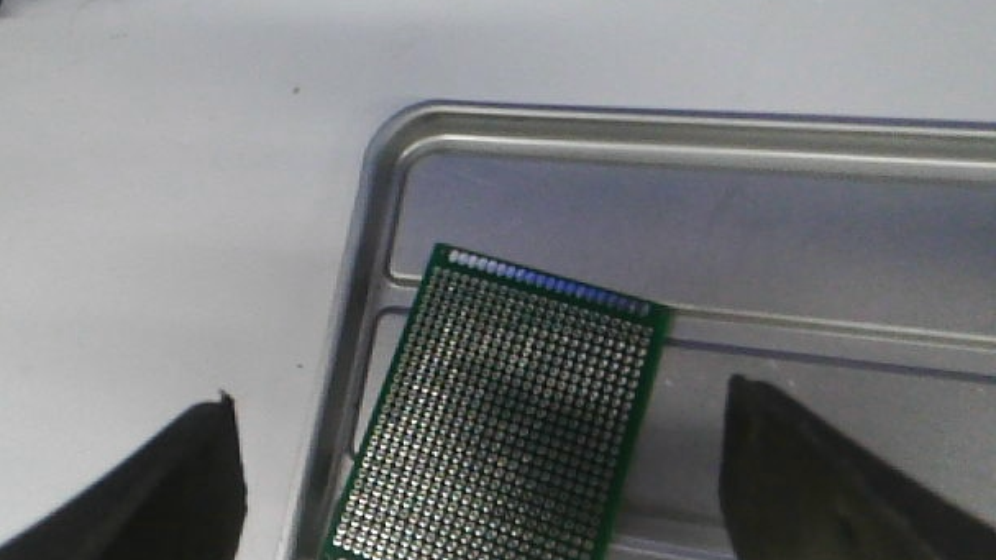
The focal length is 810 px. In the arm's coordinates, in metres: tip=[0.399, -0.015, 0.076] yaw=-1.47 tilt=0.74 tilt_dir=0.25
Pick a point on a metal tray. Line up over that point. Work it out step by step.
Metal tray: at (819, 250)
Spot straight below the gripper: (531, 486)
Gap right in the image ≈ 0.069 m
Gap up in the image ≈ 0.050 m
Image right, in the arm's axes = (cos(yaw), sin(yaw)) = (cos(-1.47), sin(-1.47)) = (0.101, -0.995)
Image up, in the arm's axes = (-sin(yaw), cos(yaw)) = (0.995, 0.101)
Move = gap right * image right + gap up * image up = 0.069 * (0.101, -0.995) + 0.050 * (0.995, 0.101) = (0.057, -0.064) m
New position = tip + move = (0.399, -0.015) + (0.057, -0.064) = (0.456, -0.079) m
Length of the move = sqrt(0.057^2 + (-0.064)^2) = 0.086 m
Already lined up (within 0.02 m)? 0.086 >= 0.02, so no
